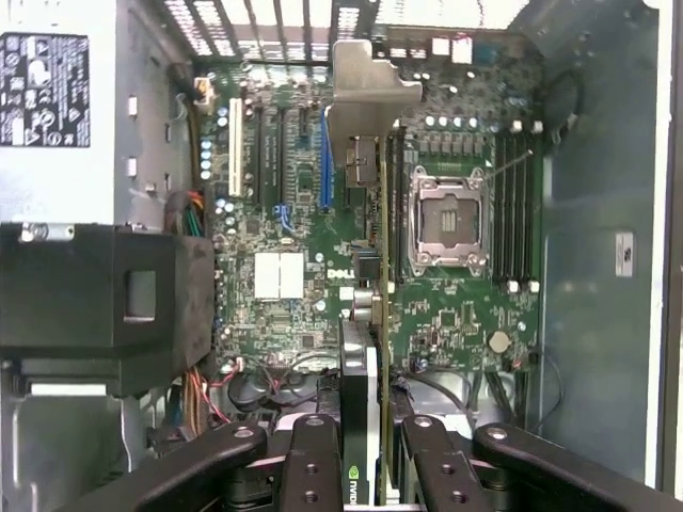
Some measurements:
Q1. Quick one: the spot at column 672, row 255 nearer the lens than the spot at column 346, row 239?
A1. yes

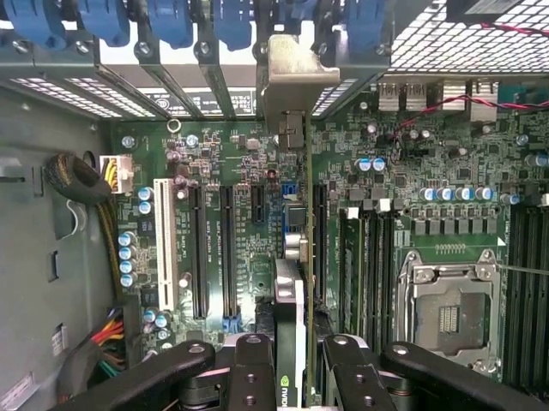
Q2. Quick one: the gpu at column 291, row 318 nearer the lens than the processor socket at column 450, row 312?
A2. yes

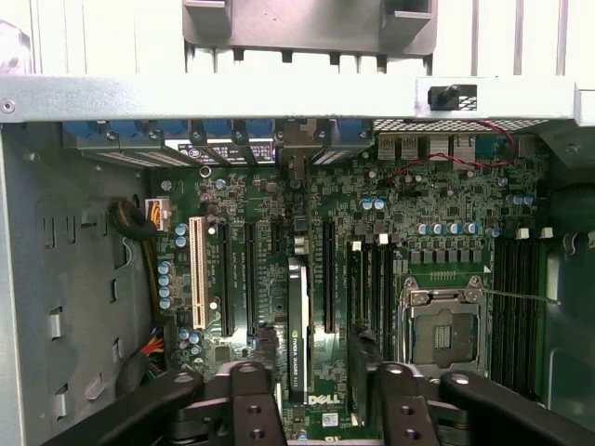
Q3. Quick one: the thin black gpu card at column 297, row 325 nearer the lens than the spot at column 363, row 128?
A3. no

